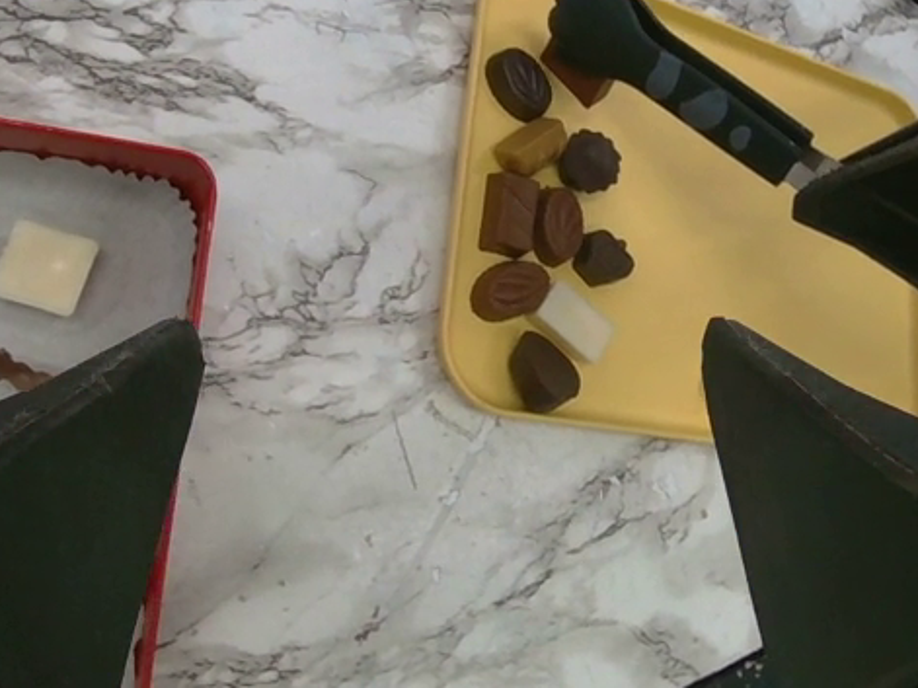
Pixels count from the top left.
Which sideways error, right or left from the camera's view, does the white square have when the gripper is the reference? left
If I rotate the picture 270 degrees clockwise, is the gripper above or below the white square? above
